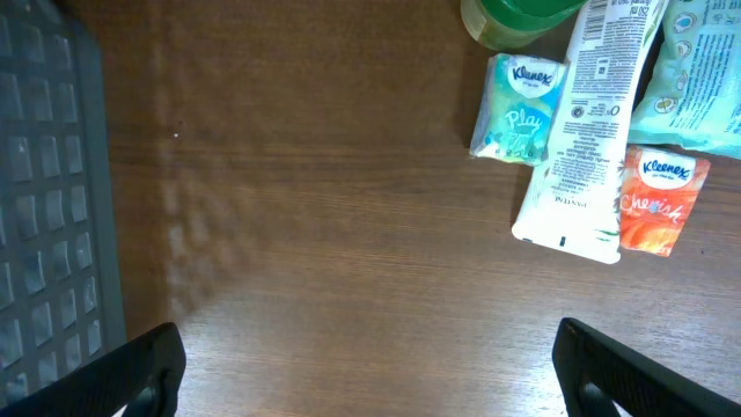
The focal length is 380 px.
Relative to the jaws, the side-to-side position of the green packet seen at (523, 85) is 10.6 centimeters right.
The horizontal offset in the image from the tool tip to the white tube is 14.5 centimeters right.
The approach-axis offset between the TCP and the white tube is 17.4 centimeters.
